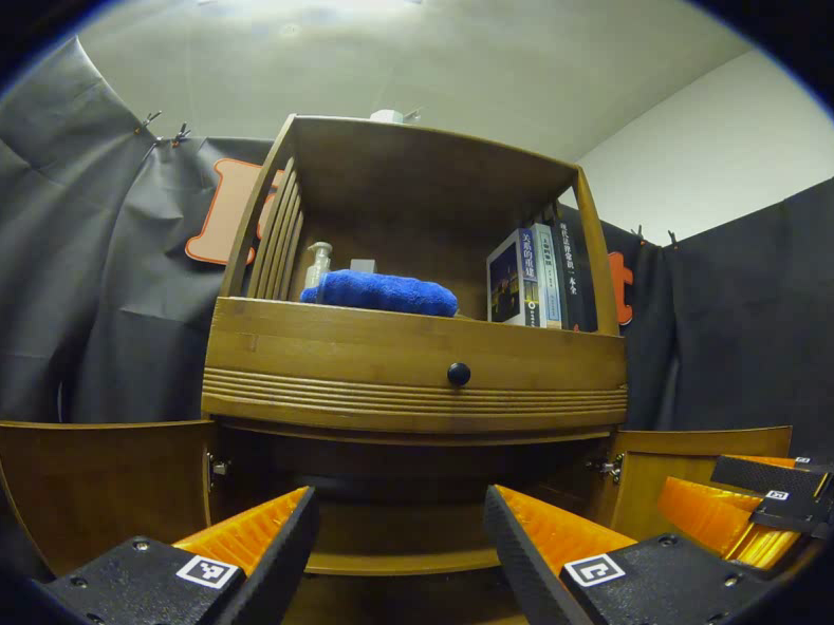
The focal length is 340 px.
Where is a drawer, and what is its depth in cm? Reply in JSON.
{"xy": [335, 367], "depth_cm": 34.9}
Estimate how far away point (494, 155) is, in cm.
56.9
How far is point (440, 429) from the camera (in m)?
0.347
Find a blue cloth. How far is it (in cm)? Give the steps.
Pixel: (354, 288)
Opposite edges: (319, 285), (457, 300)
Size in the image = √((457 - 319)² + (300 - 285)²) = 139 px
Actual size ≈ 17.9 cm
Depth = focal length · actual size / size in the image = 340 · 17.9 / 139 = 43.8 cm
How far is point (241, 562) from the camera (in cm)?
6.6
